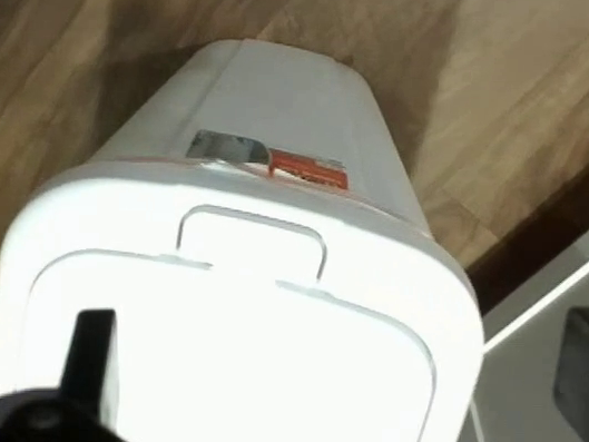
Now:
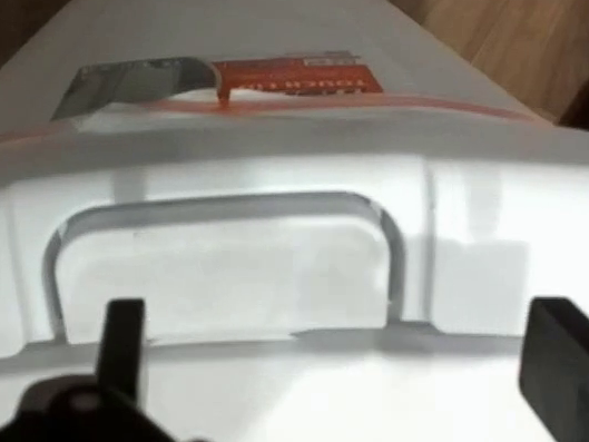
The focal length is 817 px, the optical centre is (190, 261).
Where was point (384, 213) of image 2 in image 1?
[324, 241]
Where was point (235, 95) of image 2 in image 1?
[276, 171]
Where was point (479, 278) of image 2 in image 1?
[351, 277]
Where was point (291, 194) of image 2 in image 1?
[286, 221]
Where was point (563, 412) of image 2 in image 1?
on the gripper
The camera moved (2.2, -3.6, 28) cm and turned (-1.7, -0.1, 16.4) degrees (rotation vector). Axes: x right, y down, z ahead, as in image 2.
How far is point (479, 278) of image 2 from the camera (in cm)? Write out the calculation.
Same point in image 1: (351, 277)
Lens distortion: small
With the camera's turn undone = (351, 277) rotated by (1.7, 0.1, -16.4) degrees = (347, 207)
Disparity in x = 347 - 479 = -132 px
Pixels from centre = 347 - 190 = 157 px
Depth = (focal length · move right - pixels from centre · move ahead) / disparity = (817 · 2.2 - 157 · 28) / (-132) = (1797.4 - 4396) / (-132) = -2598.6 / (-132) = 19.7 cm
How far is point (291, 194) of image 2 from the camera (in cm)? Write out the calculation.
Same point in image 1: (286, 221)
Lens distortion: small
With the camera's turn undone = (286, 221) rotated by (1.7, 0.1, -16.4) degrees = (269, 171)
Disparity in y = 171 - 194 = -23 px
Pixels from centre = 171 - 261 = -90 px
Depth = (focal length · move down - pixels from centre · move ahead) / disparity = (817 · (-3.6) - (-90) · 28) / (-23) = (-2941.2 - (-2520)) / (-23) = -421.2 / (-23) = 18.3 cm
